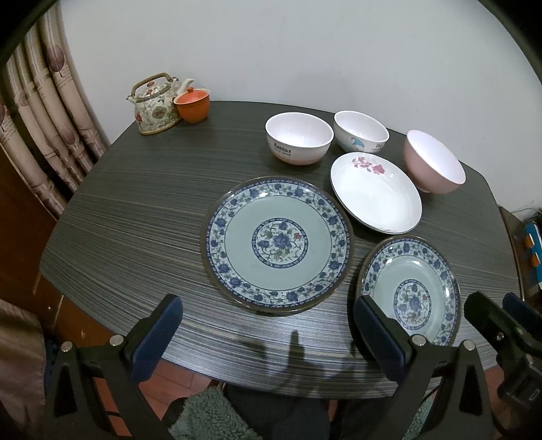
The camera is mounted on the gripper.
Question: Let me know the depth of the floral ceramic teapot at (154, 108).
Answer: 0.373 m

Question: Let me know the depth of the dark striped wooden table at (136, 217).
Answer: 0.288 m

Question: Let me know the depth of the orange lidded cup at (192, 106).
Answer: 0.385 m

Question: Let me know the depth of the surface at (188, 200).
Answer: 0.307 m

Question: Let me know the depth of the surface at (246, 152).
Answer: 0.371 m

